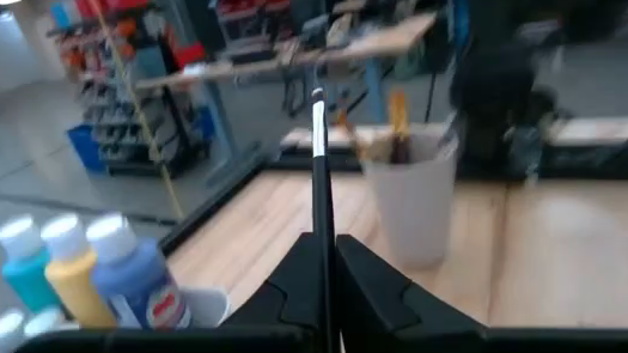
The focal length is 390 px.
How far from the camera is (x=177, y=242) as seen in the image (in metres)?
0.526

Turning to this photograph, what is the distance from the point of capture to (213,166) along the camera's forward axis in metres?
2.969

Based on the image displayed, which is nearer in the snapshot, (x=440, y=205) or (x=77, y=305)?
(x=77, y=305)

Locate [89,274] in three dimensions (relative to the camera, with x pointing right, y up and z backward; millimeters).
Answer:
(-163, -71, -268)

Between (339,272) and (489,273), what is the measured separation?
333 mm

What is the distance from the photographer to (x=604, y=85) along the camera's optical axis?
110.88 inches

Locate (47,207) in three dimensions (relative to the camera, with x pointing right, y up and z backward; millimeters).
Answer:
(-2142, -248, -2962)

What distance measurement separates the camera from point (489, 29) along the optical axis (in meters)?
0.444

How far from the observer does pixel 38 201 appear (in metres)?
3.096

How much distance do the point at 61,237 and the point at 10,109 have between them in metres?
5.962

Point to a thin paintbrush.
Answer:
(321, 159)

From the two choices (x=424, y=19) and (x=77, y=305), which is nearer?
(x=77, y=305)

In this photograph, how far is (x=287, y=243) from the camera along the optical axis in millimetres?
481

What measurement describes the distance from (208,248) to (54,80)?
19.180 ft

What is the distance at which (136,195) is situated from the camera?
2815 millimetres

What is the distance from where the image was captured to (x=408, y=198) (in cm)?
35.2

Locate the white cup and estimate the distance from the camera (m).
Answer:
[415,202], 0.354 m

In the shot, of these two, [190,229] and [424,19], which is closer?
[190,229]

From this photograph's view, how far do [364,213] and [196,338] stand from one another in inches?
18.91
